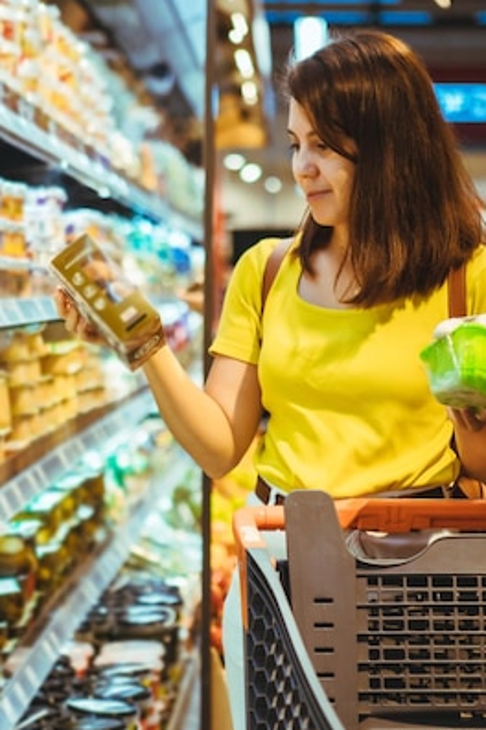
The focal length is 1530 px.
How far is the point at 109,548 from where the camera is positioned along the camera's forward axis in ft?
12.4

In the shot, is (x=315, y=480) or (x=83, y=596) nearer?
(x=315, y=480)

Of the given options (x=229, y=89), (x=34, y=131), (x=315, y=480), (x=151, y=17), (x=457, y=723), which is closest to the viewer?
(x=457, y=723)

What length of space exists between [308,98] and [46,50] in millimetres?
1421

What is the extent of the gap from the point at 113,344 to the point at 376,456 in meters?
0.40

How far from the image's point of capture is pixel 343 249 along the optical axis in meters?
2.15

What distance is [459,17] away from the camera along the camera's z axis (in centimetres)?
1297

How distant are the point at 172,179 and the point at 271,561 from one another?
4.00m

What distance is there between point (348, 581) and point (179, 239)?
4378 millimetres

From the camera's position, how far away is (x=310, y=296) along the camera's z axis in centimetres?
215

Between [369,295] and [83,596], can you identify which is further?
[83,596]

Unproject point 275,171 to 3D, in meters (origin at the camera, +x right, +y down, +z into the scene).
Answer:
(0.35, -2.10, 16.74)

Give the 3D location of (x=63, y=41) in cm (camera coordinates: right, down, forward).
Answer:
(-42, -75, 358)

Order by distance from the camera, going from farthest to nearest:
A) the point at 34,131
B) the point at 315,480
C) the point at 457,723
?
the point at 34,131, the point at 315,480, the point at 457,723

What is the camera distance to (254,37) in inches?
261

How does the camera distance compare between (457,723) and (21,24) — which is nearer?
(457,723)

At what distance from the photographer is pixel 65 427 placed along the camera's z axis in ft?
11.0

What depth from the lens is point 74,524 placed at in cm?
362

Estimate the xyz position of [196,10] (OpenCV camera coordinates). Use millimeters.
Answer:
(-130, -985, 4272)

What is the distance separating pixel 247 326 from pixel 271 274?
0.27ft

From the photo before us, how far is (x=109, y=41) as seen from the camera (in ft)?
15.8

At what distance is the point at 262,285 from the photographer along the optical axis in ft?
7.22

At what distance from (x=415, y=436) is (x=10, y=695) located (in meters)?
0.90
